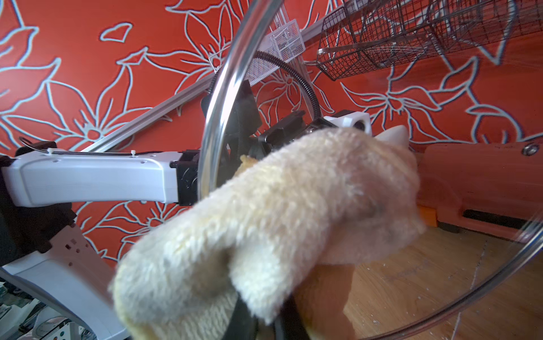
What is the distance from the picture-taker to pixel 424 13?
15.18 inches

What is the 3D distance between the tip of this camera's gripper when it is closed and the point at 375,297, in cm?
33.2

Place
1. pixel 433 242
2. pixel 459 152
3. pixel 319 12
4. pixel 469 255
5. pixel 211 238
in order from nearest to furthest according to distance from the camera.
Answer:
pixel 211 238 < pixel 469 255 < pixel 433 242 < pixel 459 152 < pixel 319 12

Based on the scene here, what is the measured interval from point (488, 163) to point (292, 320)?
0.490 metres

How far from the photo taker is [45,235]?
0.248 m

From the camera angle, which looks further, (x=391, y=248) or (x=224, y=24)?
(x=224, y=24)

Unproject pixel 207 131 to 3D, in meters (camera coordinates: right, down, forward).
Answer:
(-0.027, -0.015, 0.088)

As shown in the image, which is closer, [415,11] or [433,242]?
[433,242]

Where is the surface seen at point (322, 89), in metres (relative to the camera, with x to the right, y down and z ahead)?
(0.223, -0.279, 0.745)

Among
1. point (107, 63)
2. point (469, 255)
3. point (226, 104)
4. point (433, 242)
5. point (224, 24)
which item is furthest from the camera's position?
point (224, 24)

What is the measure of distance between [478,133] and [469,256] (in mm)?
277

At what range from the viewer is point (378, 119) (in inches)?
24.06

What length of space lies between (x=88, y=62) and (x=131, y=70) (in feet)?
0.316

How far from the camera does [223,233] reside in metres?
0.062

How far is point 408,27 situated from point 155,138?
0.718 meters

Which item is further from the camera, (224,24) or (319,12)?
(224,24)

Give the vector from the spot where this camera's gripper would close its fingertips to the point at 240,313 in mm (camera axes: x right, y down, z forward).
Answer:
(-9, -4, -31)

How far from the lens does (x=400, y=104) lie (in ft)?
1.724

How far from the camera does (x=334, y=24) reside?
0.530 metres

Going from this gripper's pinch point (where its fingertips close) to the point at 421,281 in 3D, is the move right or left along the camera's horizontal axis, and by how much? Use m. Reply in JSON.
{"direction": "right", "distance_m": 0.252}

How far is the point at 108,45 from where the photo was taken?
514 millimetres

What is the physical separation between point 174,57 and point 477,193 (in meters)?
0.776

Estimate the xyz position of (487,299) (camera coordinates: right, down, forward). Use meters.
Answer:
(0.303, 0.171, 0.259)

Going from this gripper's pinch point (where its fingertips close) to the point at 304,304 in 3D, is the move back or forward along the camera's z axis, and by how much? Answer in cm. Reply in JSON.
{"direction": "back", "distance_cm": 2.1}

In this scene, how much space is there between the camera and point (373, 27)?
472mm

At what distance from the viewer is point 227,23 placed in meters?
0.634

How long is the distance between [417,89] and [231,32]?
578 mm
